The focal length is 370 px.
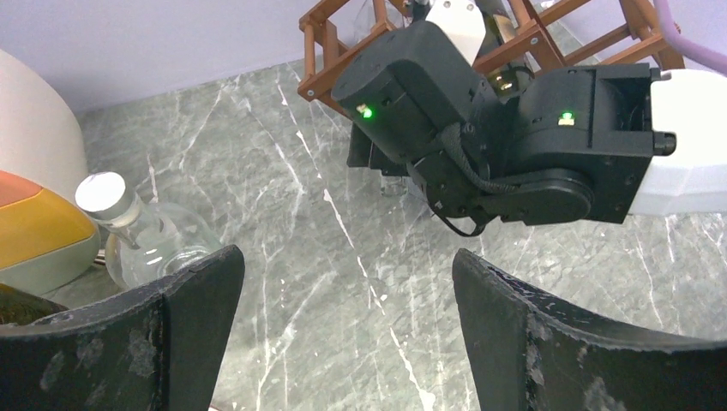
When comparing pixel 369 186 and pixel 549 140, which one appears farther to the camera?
pixel 369 186

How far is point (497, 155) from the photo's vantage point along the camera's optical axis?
8.53 inches

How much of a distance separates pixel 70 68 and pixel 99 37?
6.7 cm

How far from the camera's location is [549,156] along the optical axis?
186 mm

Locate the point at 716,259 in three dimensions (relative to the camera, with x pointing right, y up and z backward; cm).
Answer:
(50.4, -7.3, -52.1)

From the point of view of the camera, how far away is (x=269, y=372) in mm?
416

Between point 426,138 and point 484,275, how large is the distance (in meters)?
0.123

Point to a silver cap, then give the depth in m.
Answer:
(102,194), 0.252 m

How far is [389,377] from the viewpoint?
422 mm

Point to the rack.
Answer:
(321, 51)

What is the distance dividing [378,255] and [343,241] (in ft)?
0.167

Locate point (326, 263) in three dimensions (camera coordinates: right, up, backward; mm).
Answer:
(-47, -72, -483)

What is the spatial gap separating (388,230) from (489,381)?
40.6 centimetres

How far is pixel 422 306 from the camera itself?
0.463 metres

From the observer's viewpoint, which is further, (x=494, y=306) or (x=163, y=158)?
(x=163, y=158)

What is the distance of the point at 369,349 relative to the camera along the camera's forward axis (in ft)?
1.426

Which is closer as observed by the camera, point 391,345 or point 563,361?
point 563,361

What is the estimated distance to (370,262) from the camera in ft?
1.599

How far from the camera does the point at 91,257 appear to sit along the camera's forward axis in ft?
1.363
